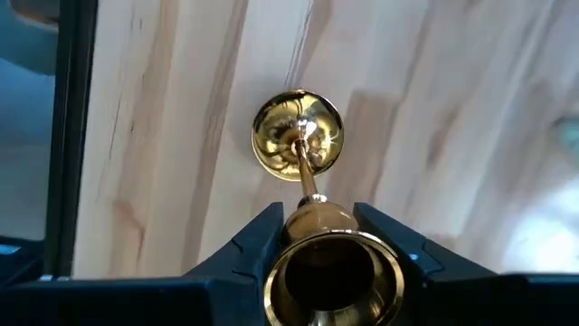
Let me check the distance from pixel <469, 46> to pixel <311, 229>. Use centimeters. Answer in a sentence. The segment joining pixel <469, 46> and pixel <311, 229> has a length of 22.6 centimetres.
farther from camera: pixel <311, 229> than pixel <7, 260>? nope
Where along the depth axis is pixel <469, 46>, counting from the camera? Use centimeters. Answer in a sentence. The distance from the camera to pixel <469, 46> comes out to 22.3 centimetres.
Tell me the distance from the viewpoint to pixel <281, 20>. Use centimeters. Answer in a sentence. In this image, the depth of pixel <281, 20> is roughly 20.6 centimetres.
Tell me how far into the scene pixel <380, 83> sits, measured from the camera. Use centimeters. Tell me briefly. Pixel <380, 83> sits 22.3 centimetres from the camera.
